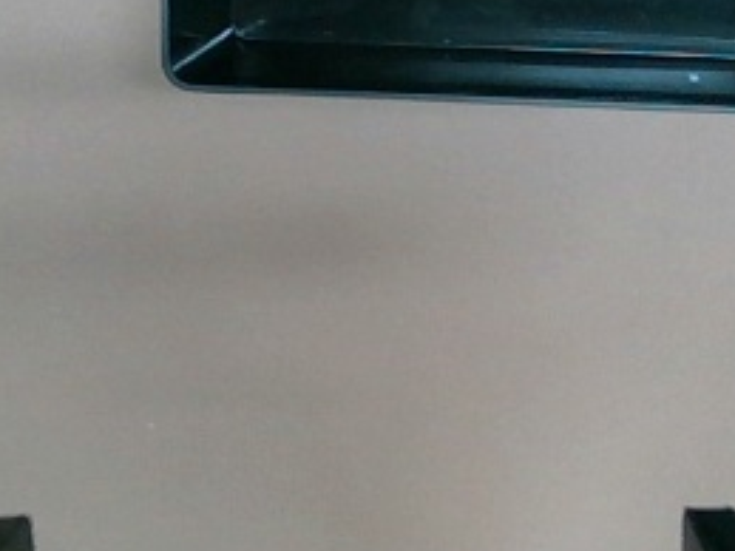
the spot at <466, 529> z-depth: 674 millimetres
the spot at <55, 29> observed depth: 607 millimetres
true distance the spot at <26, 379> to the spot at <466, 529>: 276 millimetres
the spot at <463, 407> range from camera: 648 millimetres
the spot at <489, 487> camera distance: 663 millimetres
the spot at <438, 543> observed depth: 680 millimetres
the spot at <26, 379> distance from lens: 678 millimetres
